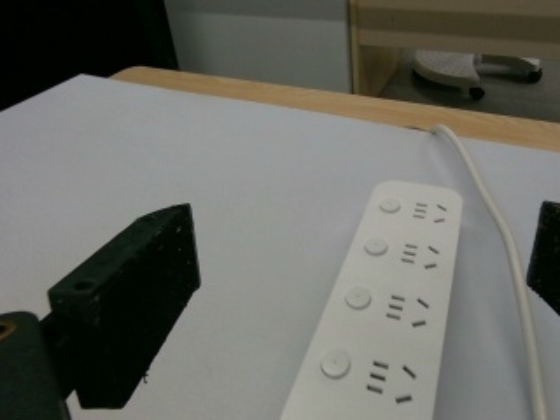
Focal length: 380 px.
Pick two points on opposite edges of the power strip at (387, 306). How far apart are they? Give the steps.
Real size ≈ 6.7 cm
Opposite edges: (329, 298), (447, 315)
Apparent size = sqrt((447 - 329)^2 + (315 - 298)^2) = 119 px
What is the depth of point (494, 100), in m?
1.772
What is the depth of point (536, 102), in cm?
173.5
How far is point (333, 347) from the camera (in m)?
0.201
